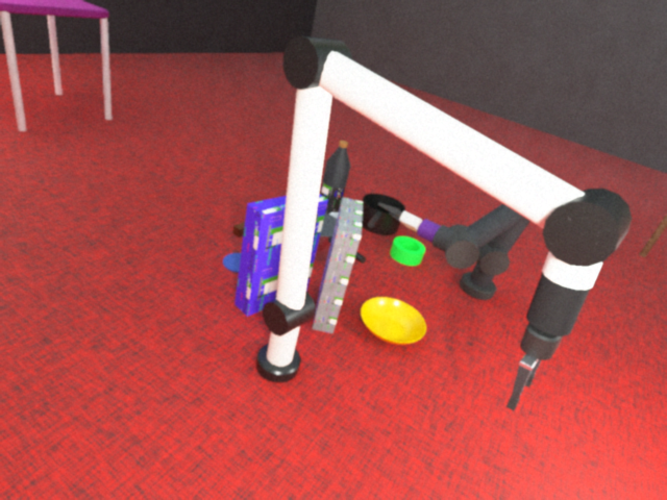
The estimated depth of the box @ [339, 265] from the camera is 3.5 feet.
The range offset of the bottle @ [336, 177] beyond the bowl @ [393, 320] is 1.0 feet.
In camera coordinates, the pot @ [385, 220] has a depth of 5.4 feet.
The estimated distance from the bottle @ [336, 177] to the pot @ [385, 220] is 0.8 feet.
The estimated depth of pixel [412, 255] from the camera is 5.0 feet.
Pixel [207, 300] appears at a camera distance of 3.8 feet.
The distance from the camera to pixel [69, 231] comes out to 4.2 feet.
